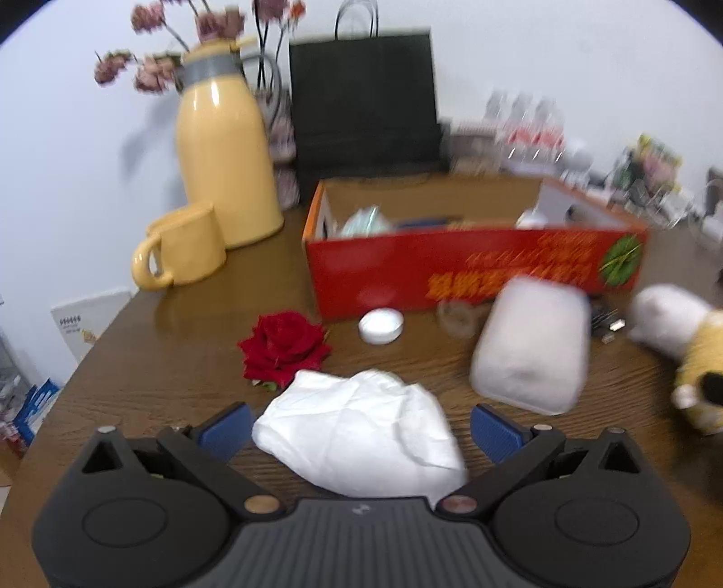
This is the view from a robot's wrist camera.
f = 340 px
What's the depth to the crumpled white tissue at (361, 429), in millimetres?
Roughly 127 mm.
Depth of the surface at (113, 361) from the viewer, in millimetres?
The surface at (113, 361) sits about 256 mm away.
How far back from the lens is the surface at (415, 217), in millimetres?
I'd estimate 447 mm.
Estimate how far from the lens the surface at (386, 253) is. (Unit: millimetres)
It's about 233 mm away.
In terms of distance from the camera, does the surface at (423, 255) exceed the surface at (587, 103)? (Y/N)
N
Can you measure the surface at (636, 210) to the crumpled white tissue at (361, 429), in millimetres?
Just about 766 mm.
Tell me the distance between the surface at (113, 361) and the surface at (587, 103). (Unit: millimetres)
It comes to 1017 mm.
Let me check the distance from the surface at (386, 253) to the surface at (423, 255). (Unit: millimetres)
Close to 27 mm.
